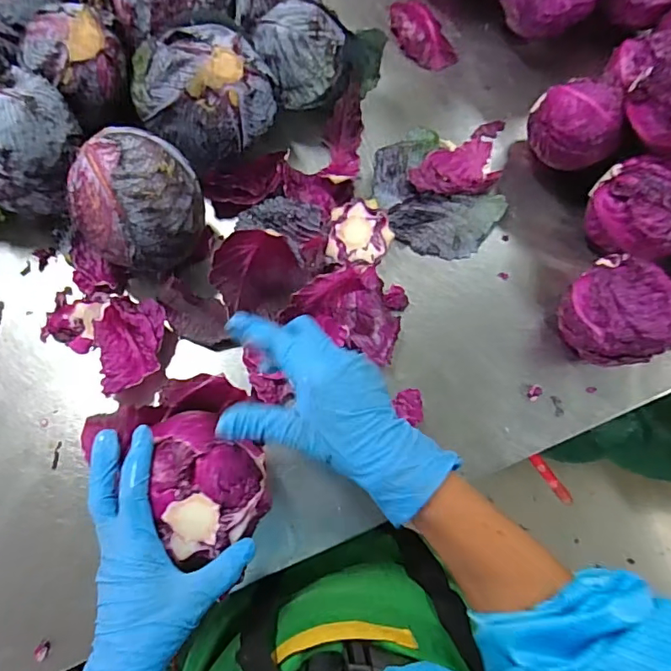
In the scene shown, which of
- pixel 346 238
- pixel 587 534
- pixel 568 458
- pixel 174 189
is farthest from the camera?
pixel 587 534

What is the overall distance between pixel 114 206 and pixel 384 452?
0.305m

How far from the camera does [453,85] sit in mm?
623

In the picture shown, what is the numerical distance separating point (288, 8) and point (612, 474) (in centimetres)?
134.7

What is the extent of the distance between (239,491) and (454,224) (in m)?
0.366

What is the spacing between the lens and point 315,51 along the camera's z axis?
507 mm

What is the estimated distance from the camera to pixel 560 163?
22.26 inches

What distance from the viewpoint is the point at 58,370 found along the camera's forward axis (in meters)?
0.473

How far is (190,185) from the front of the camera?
448 mm

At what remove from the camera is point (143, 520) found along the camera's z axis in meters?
0.333

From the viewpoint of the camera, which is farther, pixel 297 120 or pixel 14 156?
pixel 297 120

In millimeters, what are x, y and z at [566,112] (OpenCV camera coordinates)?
(231, -228, 542)

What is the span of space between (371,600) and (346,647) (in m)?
0.069

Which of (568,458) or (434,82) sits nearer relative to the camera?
(434,82)

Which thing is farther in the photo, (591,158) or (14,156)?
(591,158)

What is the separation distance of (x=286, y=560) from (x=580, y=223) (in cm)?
48.0

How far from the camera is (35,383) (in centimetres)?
46.7

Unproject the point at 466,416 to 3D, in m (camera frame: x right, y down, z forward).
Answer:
(0.128, 0.083, 0.518)

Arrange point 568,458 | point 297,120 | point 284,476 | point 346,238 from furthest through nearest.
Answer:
point 568,458, point 297,120, point 346,238, point 284,476

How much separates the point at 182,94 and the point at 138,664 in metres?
0.470

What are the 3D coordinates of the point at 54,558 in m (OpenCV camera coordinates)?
(-0.267, 0.210, 0.431)

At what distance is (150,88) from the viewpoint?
47.7cm

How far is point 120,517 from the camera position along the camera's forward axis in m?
0.333
